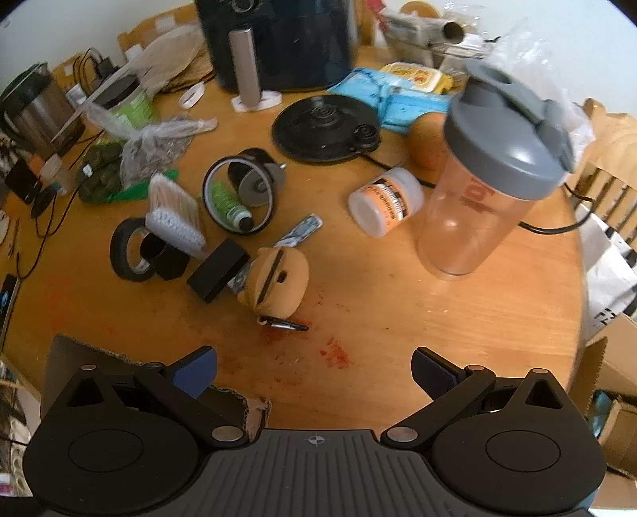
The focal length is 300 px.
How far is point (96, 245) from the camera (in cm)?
35.9
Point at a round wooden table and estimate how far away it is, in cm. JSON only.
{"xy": [397, 302], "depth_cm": 28.9}
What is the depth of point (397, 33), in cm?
34.2
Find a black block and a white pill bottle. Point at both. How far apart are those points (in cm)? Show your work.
Black block: at (218, 270), depth ≈ 30.6 cm
White pill bottle: at (383, 200), depth ≈ 27.7 cm
Difference across the image ≈ 18.2 cm
Depth difference = 30.6 − 27.7 = 2.9 cm
Distance = √(difference across the image² + depth difference²) = √(18.2² + 2.9²) = 18.4 cm
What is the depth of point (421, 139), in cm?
31.5
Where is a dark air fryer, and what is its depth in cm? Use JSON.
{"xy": [278, 43], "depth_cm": 36.4}
